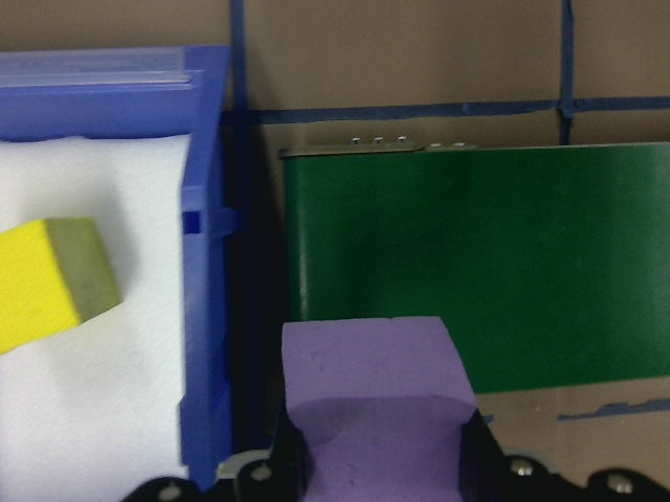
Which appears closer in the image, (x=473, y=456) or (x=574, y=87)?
(x=473, y=456)

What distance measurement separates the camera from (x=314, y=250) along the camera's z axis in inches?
10.62

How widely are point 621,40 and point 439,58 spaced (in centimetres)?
13.3

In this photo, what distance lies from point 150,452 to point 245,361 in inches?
3.13

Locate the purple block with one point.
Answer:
(377, 381)

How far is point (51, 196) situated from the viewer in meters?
0.30

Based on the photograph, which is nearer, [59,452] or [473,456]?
[473,456]

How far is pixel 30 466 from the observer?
11.73 inches

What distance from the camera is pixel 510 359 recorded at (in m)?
0.28

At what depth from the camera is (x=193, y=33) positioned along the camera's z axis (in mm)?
324

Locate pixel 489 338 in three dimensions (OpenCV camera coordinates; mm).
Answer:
(87, 51, 281)

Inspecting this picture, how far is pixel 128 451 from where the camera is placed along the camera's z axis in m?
0.30

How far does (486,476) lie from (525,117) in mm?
287

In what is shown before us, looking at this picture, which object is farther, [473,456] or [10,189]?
[10,189]

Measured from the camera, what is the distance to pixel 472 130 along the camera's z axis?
1.103 feet

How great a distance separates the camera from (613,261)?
0.943ft

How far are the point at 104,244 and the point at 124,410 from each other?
104 millimetres

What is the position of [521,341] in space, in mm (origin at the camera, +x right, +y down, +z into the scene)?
(107, 53, 283)
